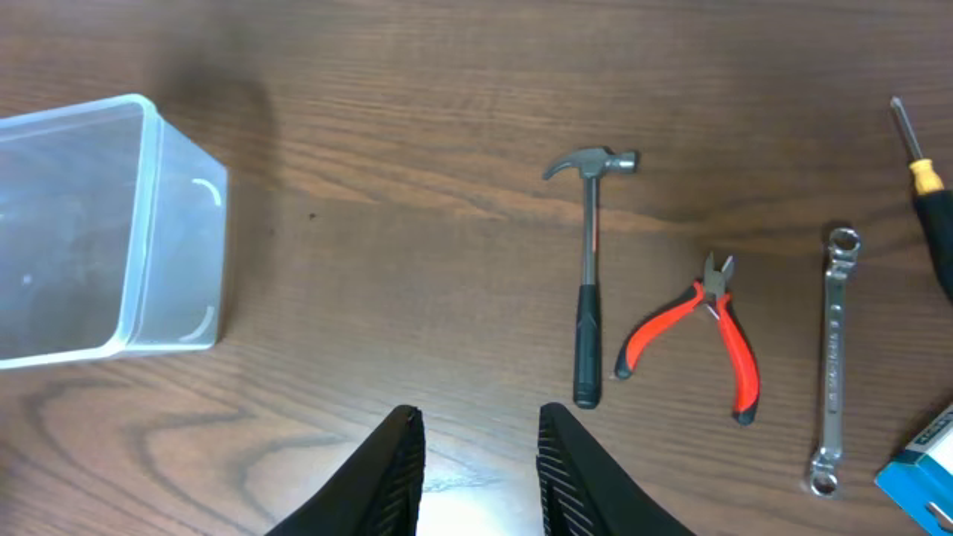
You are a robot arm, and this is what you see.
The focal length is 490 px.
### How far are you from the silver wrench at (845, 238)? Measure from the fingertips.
roughly 13.1 in

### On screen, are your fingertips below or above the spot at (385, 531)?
above

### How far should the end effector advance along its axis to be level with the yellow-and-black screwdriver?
roughly 8.8 in

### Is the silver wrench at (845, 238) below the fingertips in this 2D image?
no

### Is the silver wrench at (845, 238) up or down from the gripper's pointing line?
down

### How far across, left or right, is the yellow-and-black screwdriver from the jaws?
right: 11.3 in

